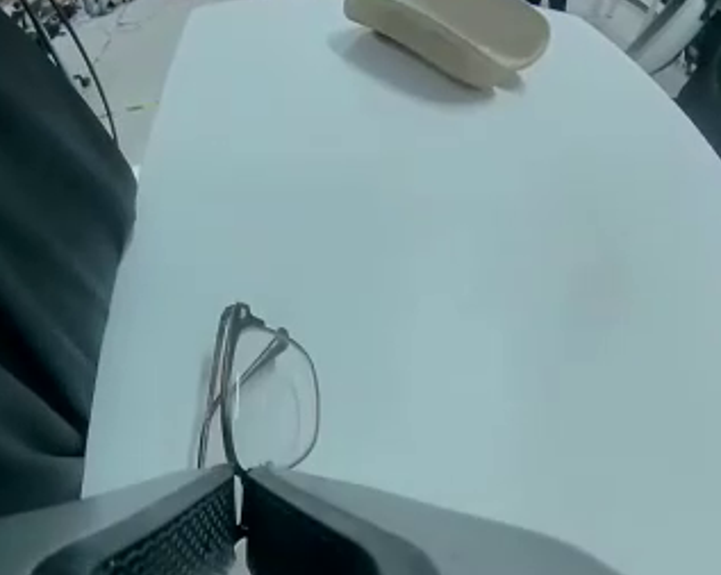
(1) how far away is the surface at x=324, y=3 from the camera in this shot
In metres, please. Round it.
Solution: It's roughly 0.37 m from the lens.
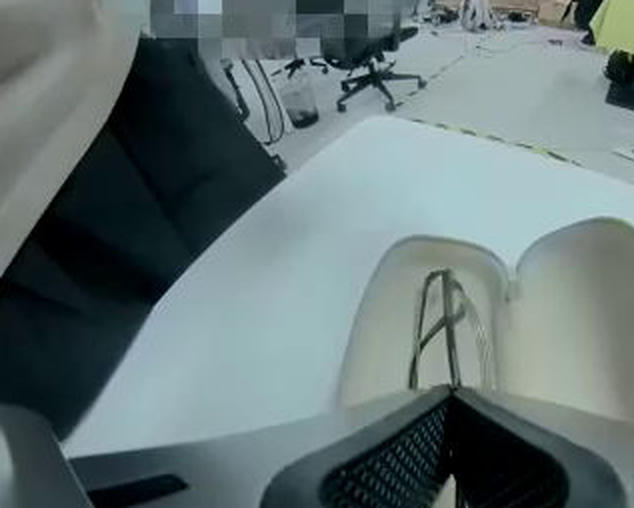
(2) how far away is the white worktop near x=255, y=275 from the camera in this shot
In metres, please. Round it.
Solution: It's roughly 0.25 m from the lens.
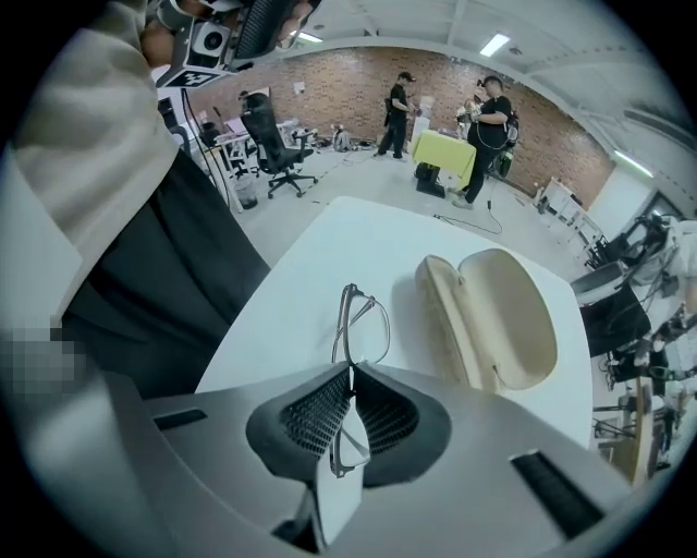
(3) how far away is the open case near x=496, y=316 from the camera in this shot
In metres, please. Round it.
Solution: It's roughly 0.17 m from the lens.
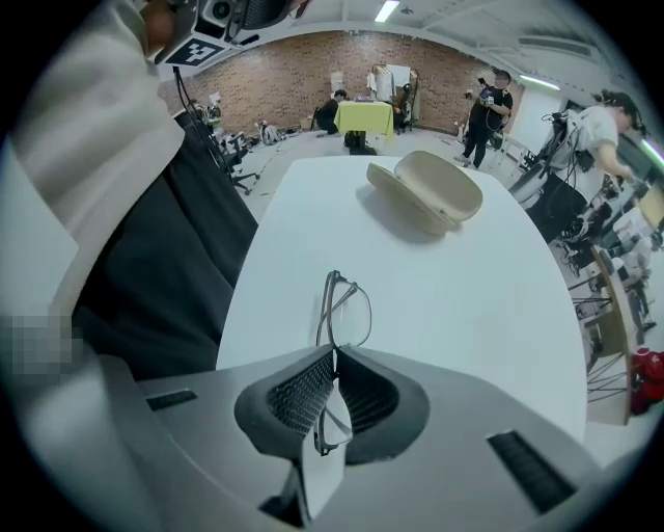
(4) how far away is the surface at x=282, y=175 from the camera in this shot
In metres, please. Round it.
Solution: It's roughly 1.88 m from the lens.
